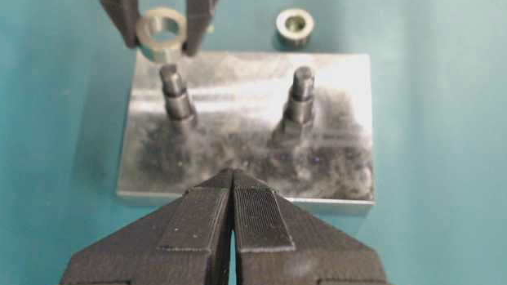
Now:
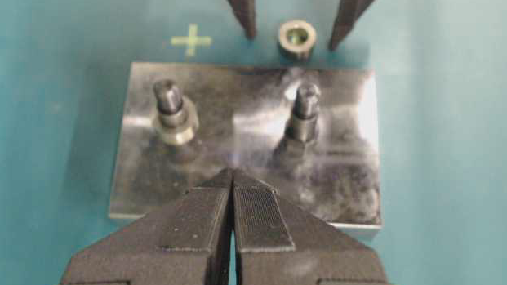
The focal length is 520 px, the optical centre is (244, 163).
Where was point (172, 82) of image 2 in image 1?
[176, 67]
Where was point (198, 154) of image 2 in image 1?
[201, 135]
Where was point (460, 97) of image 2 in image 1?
[451, 81]
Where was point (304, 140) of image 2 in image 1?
[301, 121]
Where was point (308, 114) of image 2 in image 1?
[304, 96]
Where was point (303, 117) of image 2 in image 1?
[300, 99]
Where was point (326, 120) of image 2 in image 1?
[322, 102]
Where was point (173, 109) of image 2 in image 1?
[177, 91]
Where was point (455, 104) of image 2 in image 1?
[445, 88]
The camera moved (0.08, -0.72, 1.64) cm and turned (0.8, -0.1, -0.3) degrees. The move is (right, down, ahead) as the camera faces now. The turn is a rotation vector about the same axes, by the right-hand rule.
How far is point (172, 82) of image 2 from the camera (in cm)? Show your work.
Match in image 1: (176, 67)
Lens distortion: small
Corrected for the turn = (176, 67) rotated by (-0.8, 0.1, 0.3) degrees = (178, 74)
Disparity in y = 74 - 82 = -8 px, too small to triangulate
Depth ≈ 24.6 cm
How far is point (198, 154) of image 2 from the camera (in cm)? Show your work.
Match in image 1: (201, 135)
Lens distortion: small
Corrected for the turn = (201, 135) rotated by (-0.8, 0.1, 0.3) degrees = (202, 142)
Disparity in y = 142 - 154 = -12 px
Pixels from centre = 142 - 163 = -21 px
Depth = (focal length · move down - pixels from centre · move ahead) / disparity = (520 · (-0.72) - (-21) · 1.64) / (-12) = (-374.4 - (-34.44)) / (-12) = -339.96 / (-12) = 28.3 cm
